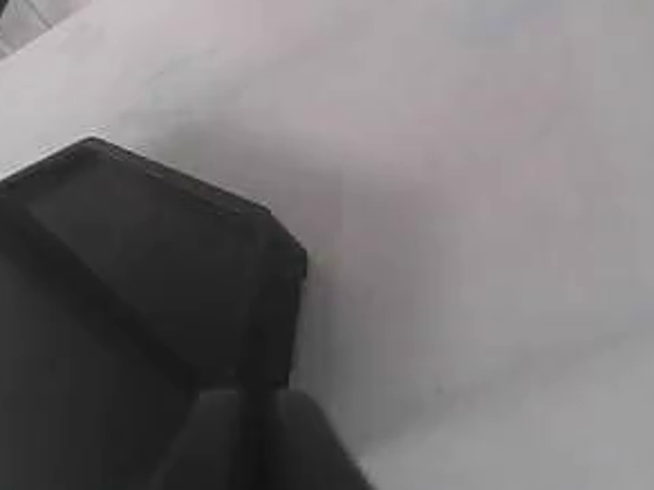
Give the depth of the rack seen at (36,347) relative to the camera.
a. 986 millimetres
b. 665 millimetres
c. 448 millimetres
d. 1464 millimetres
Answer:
c. 448 millimetres
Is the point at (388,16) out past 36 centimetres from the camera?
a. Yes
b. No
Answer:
a. Yes
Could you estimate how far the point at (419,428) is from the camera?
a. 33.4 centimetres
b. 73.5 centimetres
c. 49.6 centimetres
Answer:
a. 33.4 centimetres
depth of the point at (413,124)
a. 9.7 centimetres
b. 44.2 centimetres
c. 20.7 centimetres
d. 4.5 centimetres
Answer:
b. 44.2 centimetres
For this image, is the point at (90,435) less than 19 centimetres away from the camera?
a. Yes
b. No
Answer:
b. No
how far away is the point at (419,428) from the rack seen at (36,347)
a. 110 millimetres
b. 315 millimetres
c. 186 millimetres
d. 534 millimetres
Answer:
c. 186 millimetres
